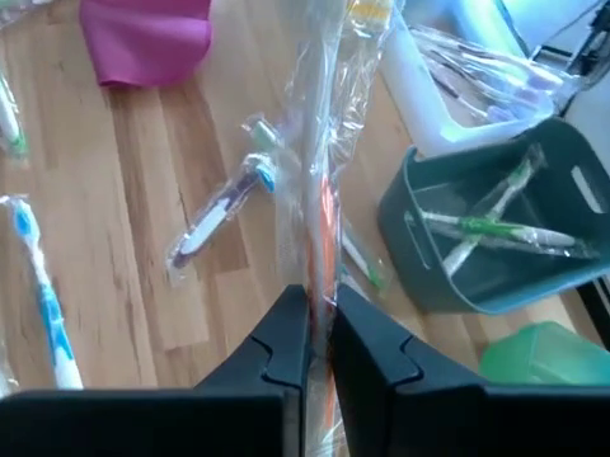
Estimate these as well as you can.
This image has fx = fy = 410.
Quick one: depth of point column 122, row 88? Tell me briefly.
I'd say 0.368 meters.
Next, the distance between point column 408, row 349 and point column 460, row 288. Tell me briefly.
Just about 0.332 meters.
Looking at this photo, what's the depth of point column 84, row 207? Tell me briefly.
Its depth is about 0.321 meters.
What's the z-distance of point column 74, row 320 from the camera? Tell me briefly.
Estimated at 0.291 meters.
Point column 122, row 88 to point column 84, row 207, how far? Tell me briefly.
Around 0.122 meters, point to point.
Would you say point column 408, row 349 is behind point column 422, row 234, depth-wise, from the camera's view? Reply YES or NO.
NO.
Point column 74, row 320 to point column 144, row 386, how far? Tell me briefly.
Roughly 0.071 meters.
Which one is less deep in the scene, point column 144, row 386 or point column 460, row 288? Tell me briefly.
Point column 144, row 386 sits closer.
